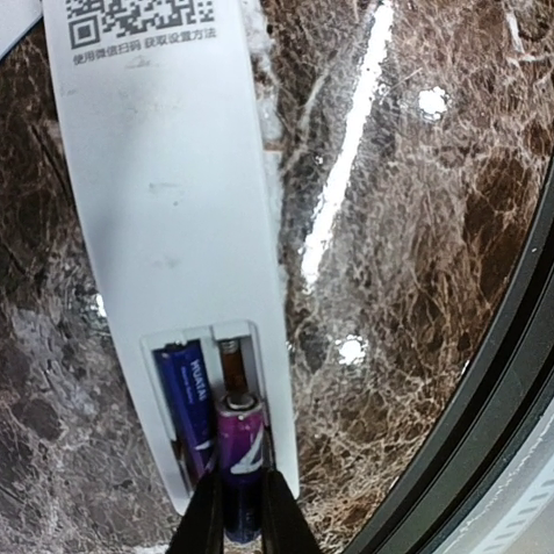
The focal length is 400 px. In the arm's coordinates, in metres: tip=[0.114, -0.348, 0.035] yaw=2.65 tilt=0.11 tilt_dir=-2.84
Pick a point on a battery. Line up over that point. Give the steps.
Battery: at (239, 409)
Where the gripper would land: (243, 487)
Error right in the image: about -0.001 m
Error up in the image: about 0.029 m
Image right, in the arm's axes = (cos(yaw), sin(yaw)) = (cos(2.65), sin(2.65)) = (-0.882, 0.472)
Image up, in the arm's axes = (-sin(yaw), cos(yaw)) = (-0.472, -0.882)
Move = error right * image right + error up * image up = -0.001 * (-0.882, 0.472) + 0.029 * (-0.472, -0.882) = (-0.013, -0.026) m
New position = tip + move = (0.114, -0.348) + (-0.013, -0.026) = (0.101, -0.374) m
Distance to move = sqrt((-0.013)^2 + (-0.026)^2) = 0.029 m
Lined up to begin with (within 0.02 m)? 0.029 >= 0.02, so no
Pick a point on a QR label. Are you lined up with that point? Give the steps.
QR label: at (100, 20)
Where the gripper would land: (243, 487)
Error right in the image: about -0.023 m
Error up in the image: about 0.104 m
Image right, in the arm's axes = (cos(yaw), sin(yaw)) = (cos(2.65), sin(2.65)) = (-0.882, 0.472)
Image up, in the arm's axes = (-sin(yaw), cos(yaw)) = (-0.472, -0.882)
Move = error right * image right + error up * image up = -0.023 * (-0.882, 0.472) + 0.104 * (-0.472, -0.882) = (-0.029, -0.103) m
New position = tip + move = (0.114, -0.348) + (-0.029, -0.103) = (0.085, -0.451) m
Distance to move = sqrt((-0.029)^2 + (-0.103)^2) = 0.107 m
Lined up (within 0.02 m)? 0.107 >= 0.02, so no
